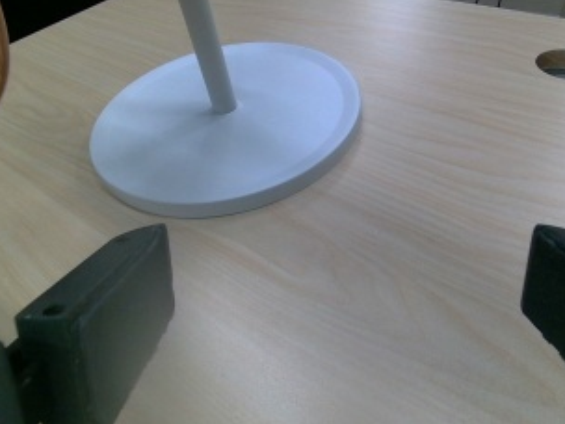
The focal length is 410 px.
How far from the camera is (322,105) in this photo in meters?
0.301

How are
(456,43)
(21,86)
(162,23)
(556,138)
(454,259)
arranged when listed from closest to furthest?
(454,259) < (556,138) < (456,43) < (21,86) < (162,23)

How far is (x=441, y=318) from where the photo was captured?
187 millimetres

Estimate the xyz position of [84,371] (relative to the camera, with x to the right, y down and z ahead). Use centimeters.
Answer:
(-3.0, 2.4, 6.4)

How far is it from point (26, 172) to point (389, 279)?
0.918 feet

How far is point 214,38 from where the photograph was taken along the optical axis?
27.6cm

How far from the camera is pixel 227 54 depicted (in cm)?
37.6

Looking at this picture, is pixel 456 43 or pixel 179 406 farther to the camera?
pixel 456 43

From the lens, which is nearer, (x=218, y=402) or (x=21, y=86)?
(x=218, y=402)

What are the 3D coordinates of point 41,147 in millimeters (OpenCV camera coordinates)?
(-192, -52, 338)

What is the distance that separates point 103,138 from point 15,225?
8.4 cm

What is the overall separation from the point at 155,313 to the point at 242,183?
0.173 m

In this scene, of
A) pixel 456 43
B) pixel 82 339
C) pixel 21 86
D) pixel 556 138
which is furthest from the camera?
pixel 21 86

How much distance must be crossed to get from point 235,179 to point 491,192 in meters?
0.158

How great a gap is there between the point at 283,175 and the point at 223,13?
31.0 centimetres

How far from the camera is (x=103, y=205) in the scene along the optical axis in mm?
279

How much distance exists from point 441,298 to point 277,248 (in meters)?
0.092

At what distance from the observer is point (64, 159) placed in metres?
0.323

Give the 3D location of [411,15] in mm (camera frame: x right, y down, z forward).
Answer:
(133, -202, 407)

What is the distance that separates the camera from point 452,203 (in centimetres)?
23.4

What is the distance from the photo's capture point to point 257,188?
0.822 feet

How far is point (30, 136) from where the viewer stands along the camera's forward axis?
0.352 meters

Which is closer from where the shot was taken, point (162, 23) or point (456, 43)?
point (456, 43)
